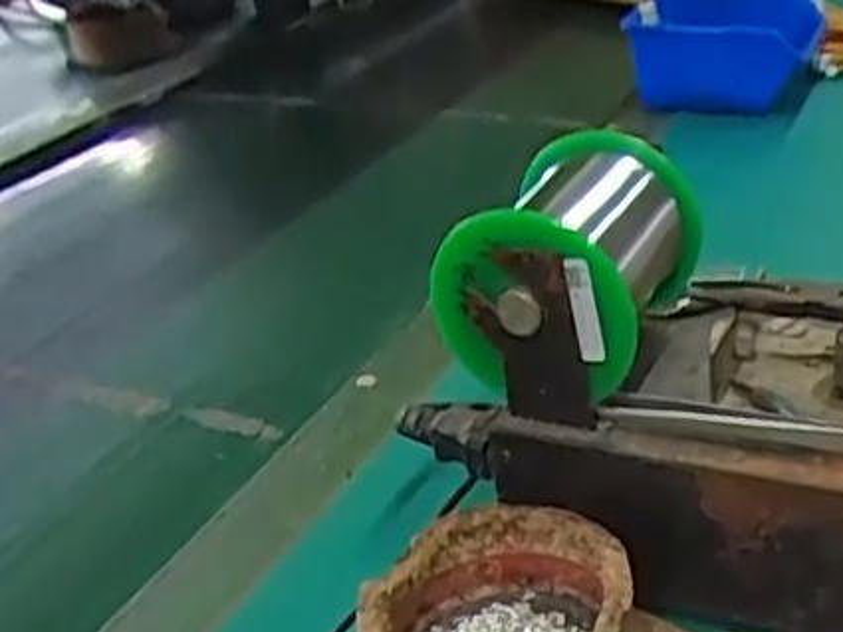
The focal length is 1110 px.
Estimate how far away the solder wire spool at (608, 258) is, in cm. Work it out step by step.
Endpoints: (677, 168), (472, 374)
Real size ~ 9.9 cm
Size in the image = sqrt((677 - 472)**2 + (374 - 168)**2) = 291 px
Distance = focal length * real size / size in the image = 1110 * 9.9 / 291 = 37.8 cm
